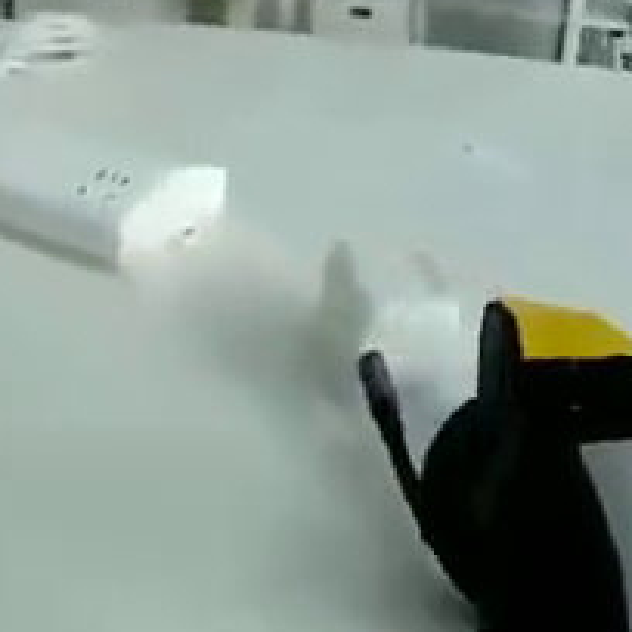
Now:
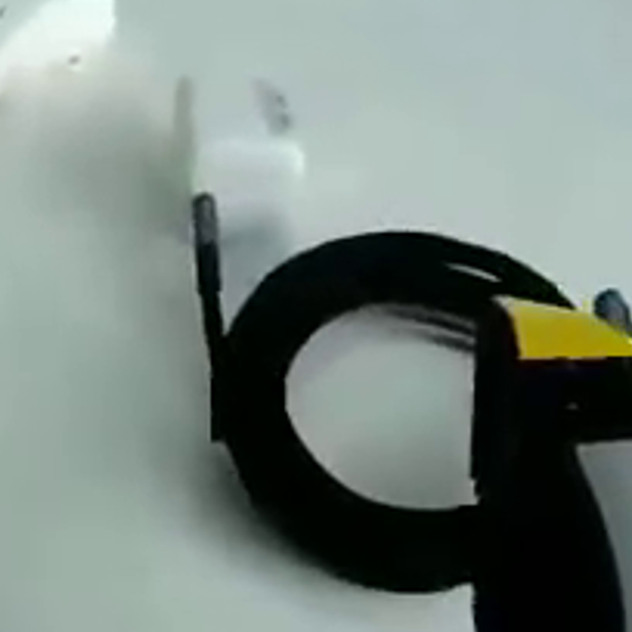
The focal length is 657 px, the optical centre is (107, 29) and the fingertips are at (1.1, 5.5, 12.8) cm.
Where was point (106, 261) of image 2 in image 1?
[262, 424]
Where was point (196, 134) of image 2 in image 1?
[368, 299]
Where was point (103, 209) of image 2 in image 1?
[251, 377]
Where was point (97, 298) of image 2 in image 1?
[254, 457]
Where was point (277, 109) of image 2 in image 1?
[430, 273]
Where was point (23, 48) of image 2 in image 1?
[145, 217]
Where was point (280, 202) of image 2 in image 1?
[442, 357]
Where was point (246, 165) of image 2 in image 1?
[416, 324]
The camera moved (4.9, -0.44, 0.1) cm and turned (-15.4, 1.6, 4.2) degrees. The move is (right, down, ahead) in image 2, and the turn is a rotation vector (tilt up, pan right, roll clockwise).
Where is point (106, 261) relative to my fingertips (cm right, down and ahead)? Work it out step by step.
Match in image 1: (262, 424)
Lens distortion: too large to triangulate
Depth by eye ≈ 18.5 cm
Right of the camera ≈ 0.0 cm
Down from the camera ≈ 6.9 cm
From the fingertips = (right, down, depth) - fingertips = (0.0, 6.9, 18.5) - (1.1, 5.5, 12.8) = (-1.1, 1.4, 5.7) cm
Between the fingers? no
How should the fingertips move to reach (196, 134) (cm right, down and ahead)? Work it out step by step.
Match in image 1: (368, 299)
Lens distortion: too large to triangulate
Depth by eye ≈ 18.1 cm
Right of the camera = (x - centre x) × depth / focal length = (196 - 107) × 18.1 / 657 = 2.5 cm
Down from the camera = (y - centre y) × depth / focal length = (134 - 29) × 18.1 / 657 = 2.9 cm
From the fingertips = (right, down, depth) - fingertips = (2.5, 2.9, 18.1) - (1.1, 5.5, 12.8) = (1.4, -2.6, 5.3) cm
Between the fingers? no
